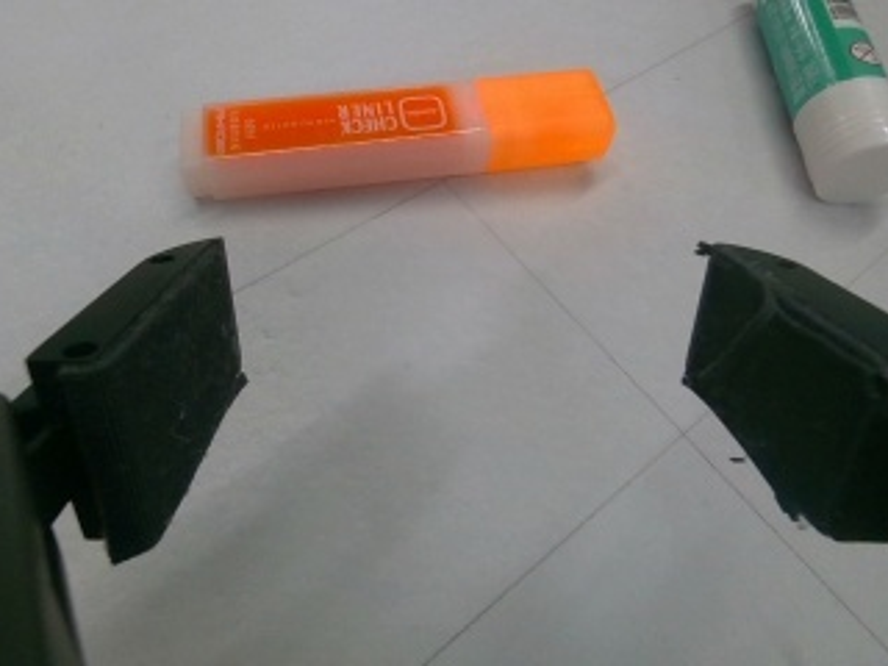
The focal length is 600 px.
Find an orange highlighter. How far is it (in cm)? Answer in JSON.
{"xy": [400, 131], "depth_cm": 15.6}
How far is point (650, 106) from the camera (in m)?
0.193
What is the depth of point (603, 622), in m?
0.122
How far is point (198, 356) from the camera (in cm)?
8.9
